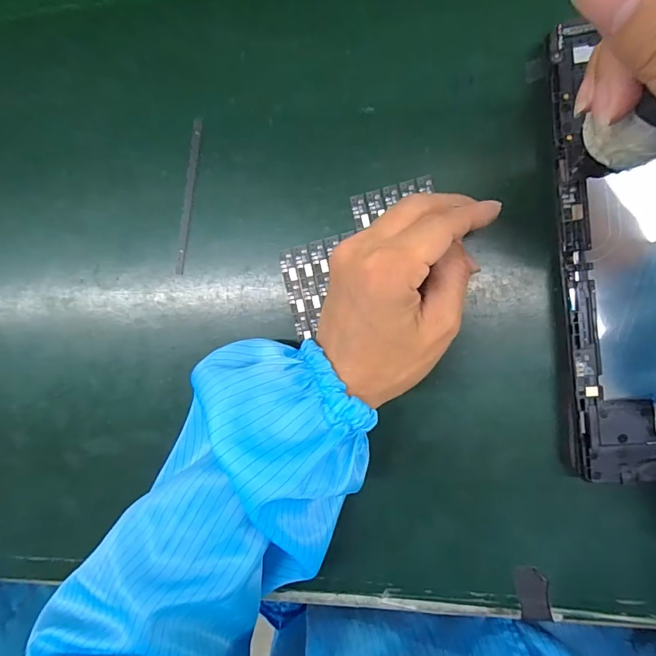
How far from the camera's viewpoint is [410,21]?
0.242 m

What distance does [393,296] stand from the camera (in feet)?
0.595

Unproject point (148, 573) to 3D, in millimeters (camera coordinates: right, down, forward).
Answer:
(-90, 124, 209)

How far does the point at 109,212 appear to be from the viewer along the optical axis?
0.911 feet

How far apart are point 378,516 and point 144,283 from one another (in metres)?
0.211

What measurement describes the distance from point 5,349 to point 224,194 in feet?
0.633

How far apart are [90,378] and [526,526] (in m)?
0.297

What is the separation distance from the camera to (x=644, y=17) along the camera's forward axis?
0.105m

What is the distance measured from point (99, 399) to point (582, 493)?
0.311 m

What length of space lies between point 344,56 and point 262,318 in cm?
16.7

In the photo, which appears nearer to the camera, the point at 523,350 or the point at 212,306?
the point at 523,350

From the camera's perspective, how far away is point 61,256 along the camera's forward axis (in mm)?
286

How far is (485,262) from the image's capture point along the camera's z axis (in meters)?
0.243

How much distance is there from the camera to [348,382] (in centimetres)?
20.4

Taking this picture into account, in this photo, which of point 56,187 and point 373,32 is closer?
point 373,32

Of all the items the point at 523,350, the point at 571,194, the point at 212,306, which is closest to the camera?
the point at 571,194

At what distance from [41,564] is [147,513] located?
154mm

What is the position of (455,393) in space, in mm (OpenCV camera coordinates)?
(77, 39, 249)

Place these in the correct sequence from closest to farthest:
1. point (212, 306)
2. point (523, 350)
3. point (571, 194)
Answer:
point (571, 194) < point (523, 350) < point (212, 306)

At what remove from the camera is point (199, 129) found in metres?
0.265

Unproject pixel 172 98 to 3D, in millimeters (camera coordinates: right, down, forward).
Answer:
(-101, -149, 269)

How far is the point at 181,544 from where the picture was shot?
0.700 ft
